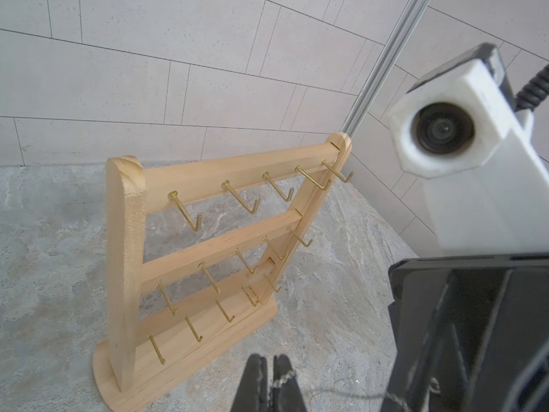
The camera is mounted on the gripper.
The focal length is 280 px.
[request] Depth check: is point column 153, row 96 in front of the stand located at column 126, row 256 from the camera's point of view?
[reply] no
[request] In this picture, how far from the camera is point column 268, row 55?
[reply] Roughly 584 mm.
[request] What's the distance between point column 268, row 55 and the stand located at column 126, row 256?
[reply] About 530 mm apart.
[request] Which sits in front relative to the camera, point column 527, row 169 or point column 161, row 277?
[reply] Should be point column 527, row 169.
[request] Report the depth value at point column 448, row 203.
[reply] Around 130 mm.
